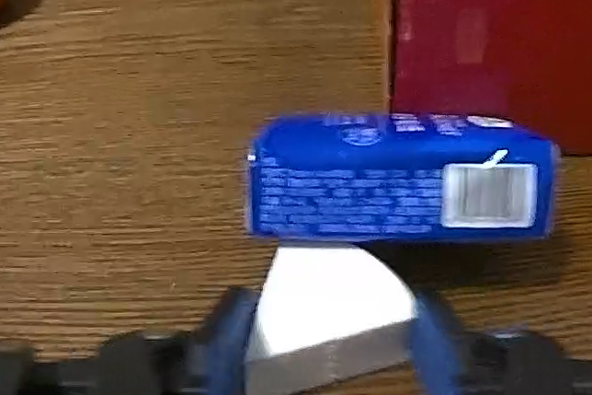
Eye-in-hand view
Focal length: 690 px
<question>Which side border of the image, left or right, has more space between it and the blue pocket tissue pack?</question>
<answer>left</answer>
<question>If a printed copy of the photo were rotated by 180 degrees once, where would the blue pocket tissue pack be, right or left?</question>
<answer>left</answer>
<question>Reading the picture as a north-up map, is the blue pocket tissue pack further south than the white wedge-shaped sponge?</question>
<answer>no</answer>
